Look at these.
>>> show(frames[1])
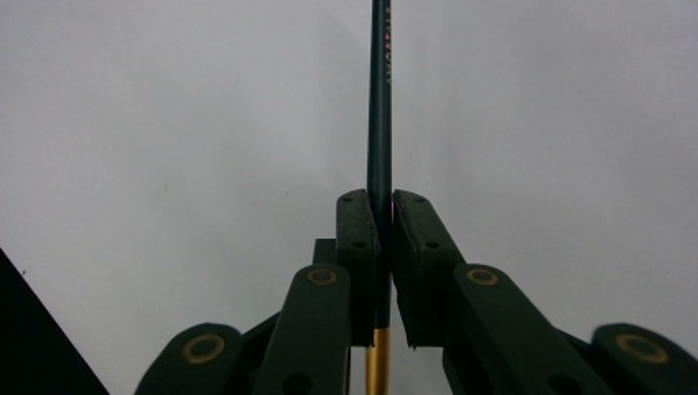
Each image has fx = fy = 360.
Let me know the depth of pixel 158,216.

146 millimeters

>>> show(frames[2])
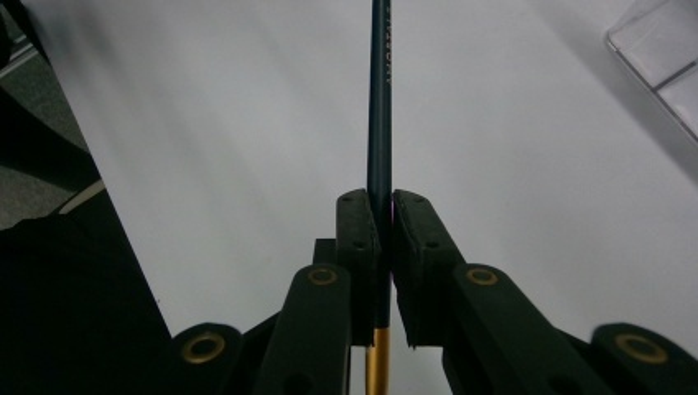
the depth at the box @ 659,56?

183 millimeters

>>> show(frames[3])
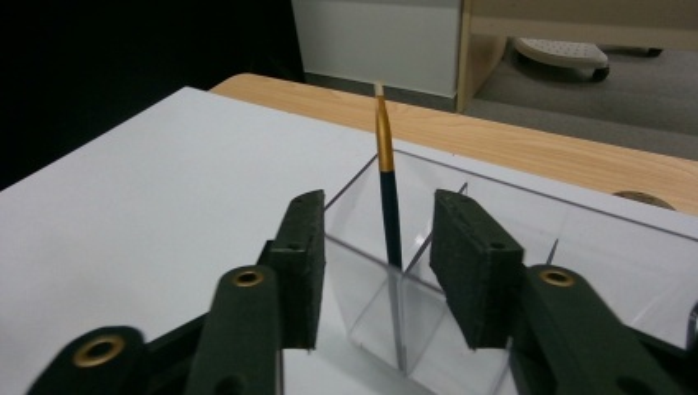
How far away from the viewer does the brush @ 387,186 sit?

130 millimeters

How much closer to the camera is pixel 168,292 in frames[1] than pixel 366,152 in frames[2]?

66 millimeters

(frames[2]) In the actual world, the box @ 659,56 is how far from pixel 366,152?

159 millimeters

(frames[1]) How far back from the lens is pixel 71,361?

145 millimeters

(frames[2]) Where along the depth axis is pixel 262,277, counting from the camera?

204 millimeters

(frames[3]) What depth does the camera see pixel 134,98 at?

1071 millimeters

